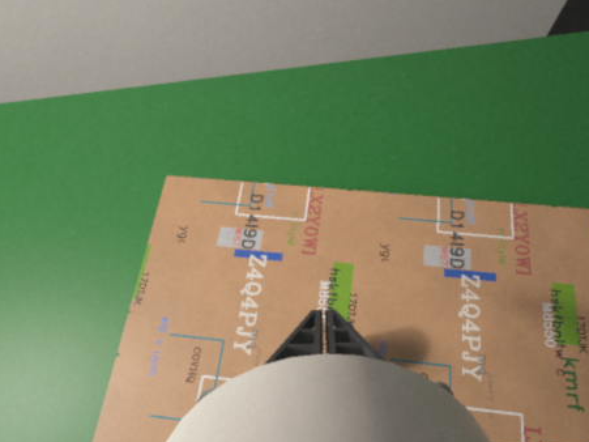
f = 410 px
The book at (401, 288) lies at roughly 8.0 in from the camera.
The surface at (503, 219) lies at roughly 8.3 in from the camera.
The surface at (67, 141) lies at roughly 12.0 in from the camera.
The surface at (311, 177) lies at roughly 10.7 in from the camera.
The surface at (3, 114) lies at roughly 12.7 in from the camera.
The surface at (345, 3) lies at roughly 20.6 in from the camera.
